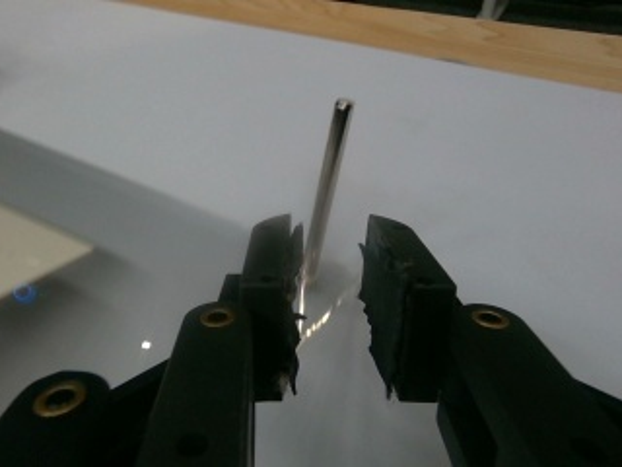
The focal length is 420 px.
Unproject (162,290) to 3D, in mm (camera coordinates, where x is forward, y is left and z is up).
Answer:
(172, 62, -24)

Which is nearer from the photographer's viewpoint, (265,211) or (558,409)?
(558,409)

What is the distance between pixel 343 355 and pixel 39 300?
0.130 metres

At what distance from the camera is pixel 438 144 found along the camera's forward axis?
0.213 meters

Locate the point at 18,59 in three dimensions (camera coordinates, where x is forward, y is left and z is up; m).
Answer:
(0.314, 0.229, 0.136)

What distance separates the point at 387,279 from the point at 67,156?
219mm

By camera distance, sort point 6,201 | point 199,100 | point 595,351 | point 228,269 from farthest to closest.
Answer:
point 199,100 → point 6,201 → point 228,269 → point 595,351

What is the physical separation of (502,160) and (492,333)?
6.16 inches

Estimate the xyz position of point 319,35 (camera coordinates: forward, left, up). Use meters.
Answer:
(0.332, -0.006, 0.155)

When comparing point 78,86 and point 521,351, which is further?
point 78,86

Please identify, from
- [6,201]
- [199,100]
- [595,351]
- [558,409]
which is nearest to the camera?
[558,409]

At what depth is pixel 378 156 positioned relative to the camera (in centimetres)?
21.1

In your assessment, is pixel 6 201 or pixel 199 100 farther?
pixel 199 100

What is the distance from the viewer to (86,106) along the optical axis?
0.865ft

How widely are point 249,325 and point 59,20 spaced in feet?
1.329

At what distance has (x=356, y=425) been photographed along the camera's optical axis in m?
0.136

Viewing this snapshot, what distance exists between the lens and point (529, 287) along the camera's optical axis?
162 mm

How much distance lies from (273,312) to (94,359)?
0.376 ft

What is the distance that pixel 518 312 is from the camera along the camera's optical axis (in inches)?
6.14

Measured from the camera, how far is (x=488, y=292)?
161 millimetres

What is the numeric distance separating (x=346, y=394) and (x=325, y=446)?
0.70 inches

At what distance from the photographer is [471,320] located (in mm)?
72

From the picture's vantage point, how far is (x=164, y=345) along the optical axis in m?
0.157
